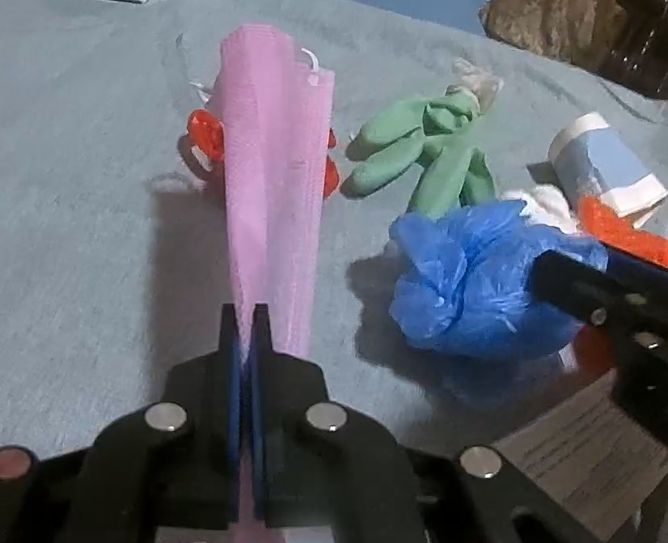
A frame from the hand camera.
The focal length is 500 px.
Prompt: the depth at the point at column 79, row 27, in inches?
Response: That's 13.8 in.

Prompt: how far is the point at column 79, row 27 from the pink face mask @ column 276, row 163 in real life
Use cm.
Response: Estimated: 33.1 cm.

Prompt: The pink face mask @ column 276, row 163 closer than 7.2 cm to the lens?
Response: no

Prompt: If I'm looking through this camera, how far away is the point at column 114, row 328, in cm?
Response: It's roughly 18.9 cm from the lens.

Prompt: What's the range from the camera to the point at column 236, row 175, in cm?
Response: I'd estimate 13.5 cm.

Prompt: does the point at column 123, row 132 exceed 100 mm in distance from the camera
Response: yes

